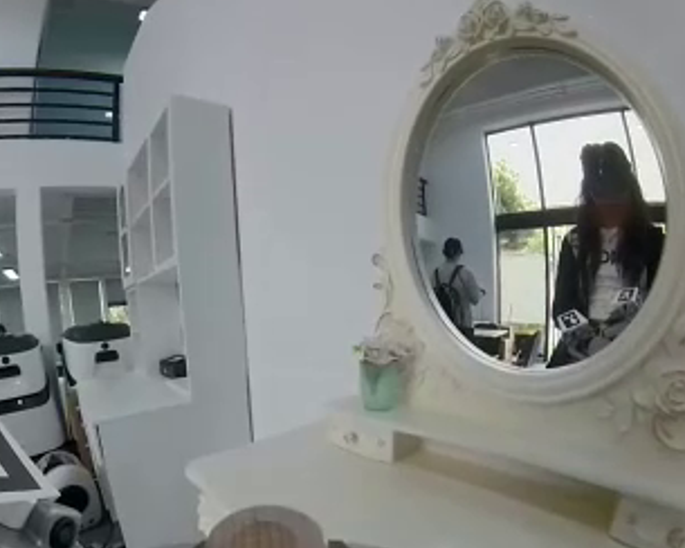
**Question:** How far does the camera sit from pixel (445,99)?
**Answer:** 68.7 cm.

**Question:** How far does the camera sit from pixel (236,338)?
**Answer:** 122.3 cm.

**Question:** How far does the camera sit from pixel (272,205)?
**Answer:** 112.7 cm.

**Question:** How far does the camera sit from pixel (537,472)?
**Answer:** 48.8 cm.

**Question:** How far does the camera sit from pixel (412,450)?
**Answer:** 60.9 cm.

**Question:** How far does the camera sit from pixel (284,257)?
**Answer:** 107.8 cm.

